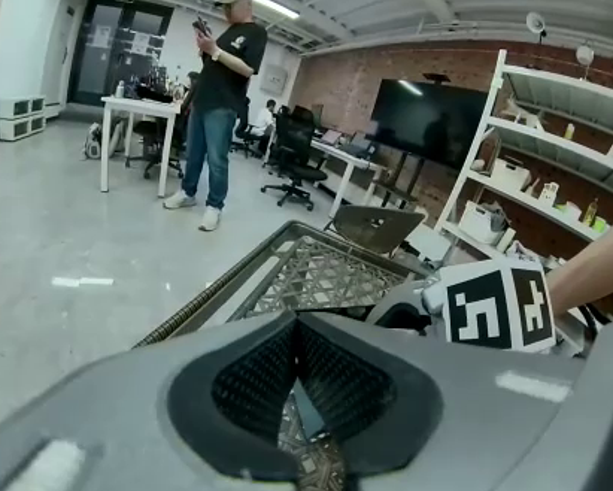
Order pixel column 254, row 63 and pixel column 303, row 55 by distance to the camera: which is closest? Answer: pixel column 254, row 63
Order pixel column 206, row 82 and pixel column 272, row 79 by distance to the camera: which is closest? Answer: pixel column 206, row 82
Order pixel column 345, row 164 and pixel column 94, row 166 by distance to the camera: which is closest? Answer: pixel column 94, row 166
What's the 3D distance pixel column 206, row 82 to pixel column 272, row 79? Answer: around 3.79 m
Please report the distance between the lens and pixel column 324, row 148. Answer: around 2.70 m
